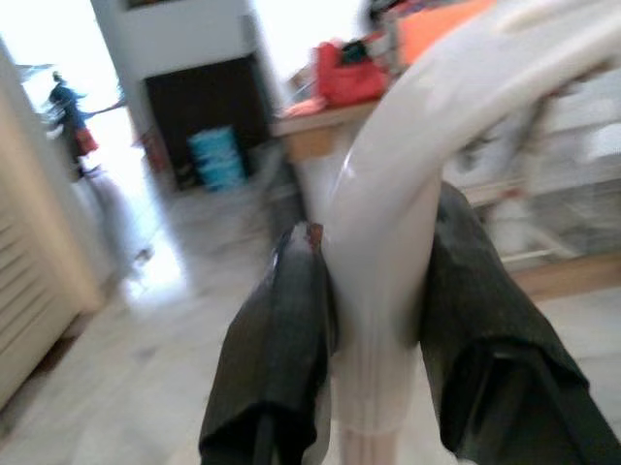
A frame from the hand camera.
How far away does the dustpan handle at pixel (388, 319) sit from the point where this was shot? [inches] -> 3.0 in
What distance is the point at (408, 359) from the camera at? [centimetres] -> 8.8 cm
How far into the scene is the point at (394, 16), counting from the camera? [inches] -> 41.6 in
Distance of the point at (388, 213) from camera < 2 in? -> No
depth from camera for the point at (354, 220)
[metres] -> 0.065 m
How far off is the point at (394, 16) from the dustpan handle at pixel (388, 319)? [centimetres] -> 115.8 cm
